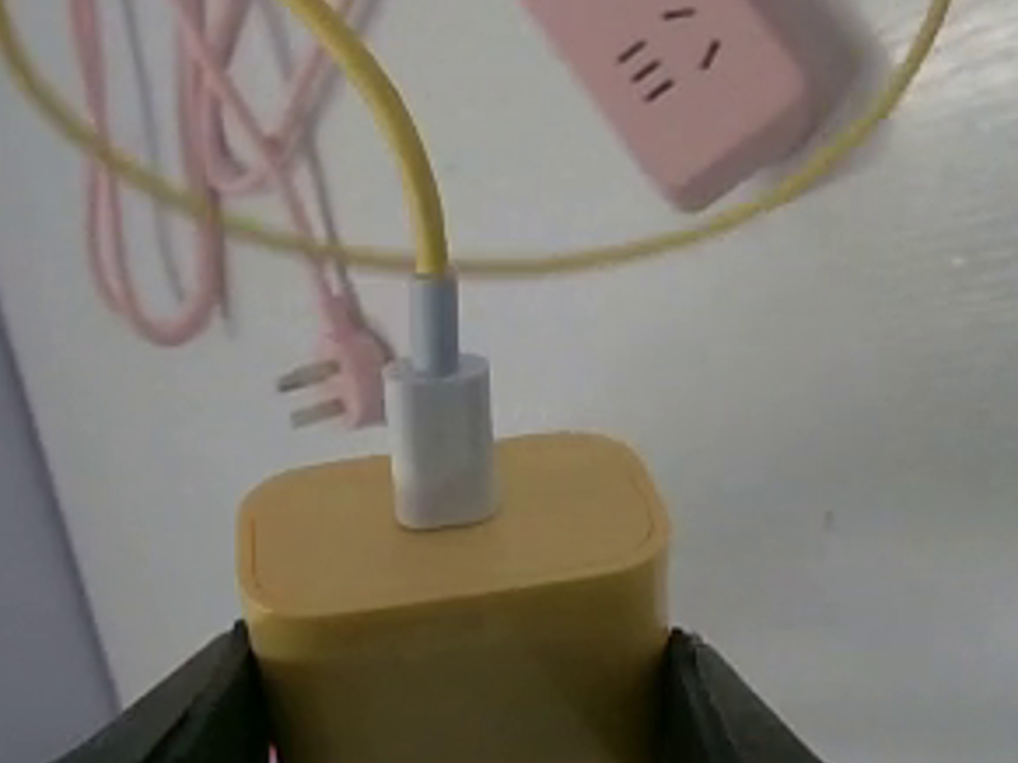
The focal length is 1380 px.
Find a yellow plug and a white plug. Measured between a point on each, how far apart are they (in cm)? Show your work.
Yellow plug: at (460, 677), depth ≈ 13.5 cm
White plug: at (435, 390), depth ≈ 13.6 cm
Difference in the image plane ≈ 2.8 cm
Depth difference = 13.6 - 13.5 = 0.1 cm
Distance = sqrt(difference in the image plane^2 + depth difference^2) = sqrt(2.8^2 + 0.1^2) = 2.8 cm
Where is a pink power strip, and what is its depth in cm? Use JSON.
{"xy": [708, 92], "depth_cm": 33.1}
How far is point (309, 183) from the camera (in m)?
0.521
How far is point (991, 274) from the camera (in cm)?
32.0
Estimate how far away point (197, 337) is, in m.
0.607
